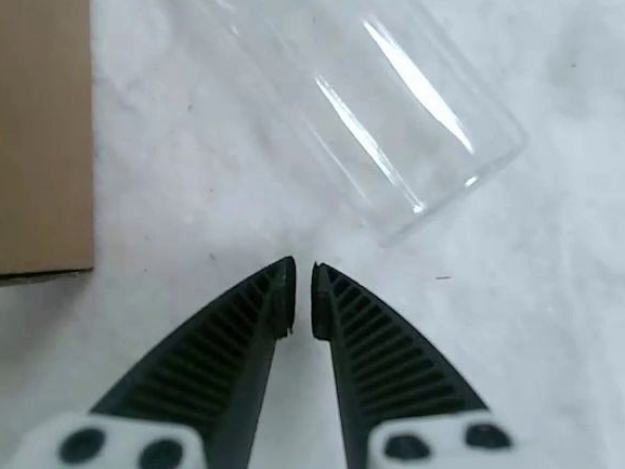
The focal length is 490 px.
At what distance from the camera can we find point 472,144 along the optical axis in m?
0.16

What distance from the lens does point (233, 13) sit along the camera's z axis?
0.510ft

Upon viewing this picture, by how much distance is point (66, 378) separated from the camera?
16.5 cm

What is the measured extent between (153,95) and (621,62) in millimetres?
146

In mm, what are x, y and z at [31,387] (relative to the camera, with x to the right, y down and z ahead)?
(-93, 51, 165)

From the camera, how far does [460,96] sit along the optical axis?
0.16 meters

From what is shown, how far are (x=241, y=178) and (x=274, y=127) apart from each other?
0.02m

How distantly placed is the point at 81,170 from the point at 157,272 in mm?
40

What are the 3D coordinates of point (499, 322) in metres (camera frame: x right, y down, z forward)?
(0.060, 0.028, 0.159)

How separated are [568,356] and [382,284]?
63mm

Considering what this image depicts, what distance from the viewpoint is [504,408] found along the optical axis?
15.9cm

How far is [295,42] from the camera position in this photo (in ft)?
0.52

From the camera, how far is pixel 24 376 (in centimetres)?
16.5

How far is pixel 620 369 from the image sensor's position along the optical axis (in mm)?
158

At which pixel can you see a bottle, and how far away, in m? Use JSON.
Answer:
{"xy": [370, 95], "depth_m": 0.155}
